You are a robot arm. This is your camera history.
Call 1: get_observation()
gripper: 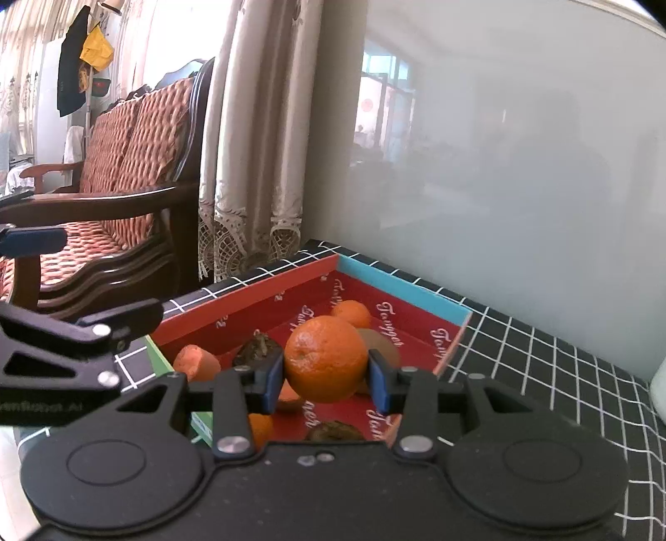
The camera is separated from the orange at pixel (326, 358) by 0.12 meters.
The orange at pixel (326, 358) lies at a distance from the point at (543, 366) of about 0.33 meters.
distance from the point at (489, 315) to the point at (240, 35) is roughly 0.63 meters
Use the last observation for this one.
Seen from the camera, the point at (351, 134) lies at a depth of 0.53 meters.
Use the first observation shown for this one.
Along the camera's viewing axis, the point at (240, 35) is 0.41 meters out.
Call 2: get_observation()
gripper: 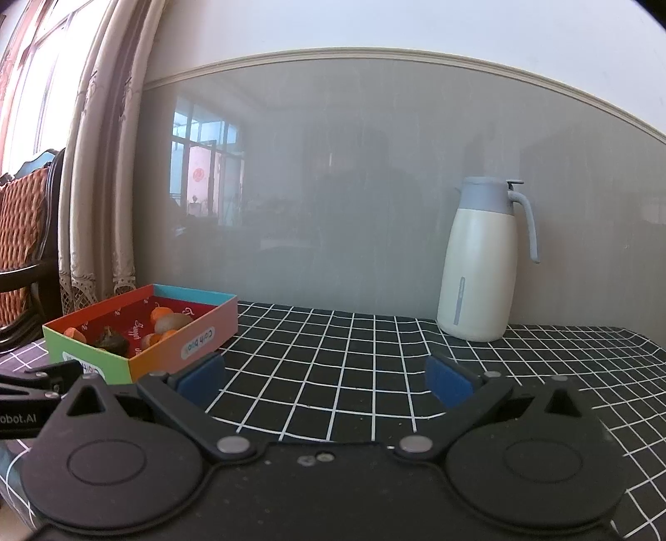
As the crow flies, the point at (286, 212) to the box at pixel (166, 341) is 0.41 meters.
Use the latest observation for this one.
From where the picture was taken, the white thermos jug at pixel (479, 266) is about 0.44 meters away.
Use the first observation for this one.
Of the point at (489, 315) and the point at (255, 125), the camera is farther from the point at (255, 125).
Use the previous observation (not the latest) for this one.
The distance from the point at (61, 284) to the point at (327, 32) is 0.78 meters.
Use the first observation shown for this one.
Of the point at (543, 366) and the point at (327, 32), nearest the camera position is the point at (543, 366).
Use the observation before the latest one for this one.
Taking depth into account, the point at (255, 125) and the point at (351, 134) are 0.18 meters apart.
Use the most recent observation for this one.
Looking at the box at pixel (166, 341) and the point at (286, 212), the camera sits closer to the box at pixel (166, 341).
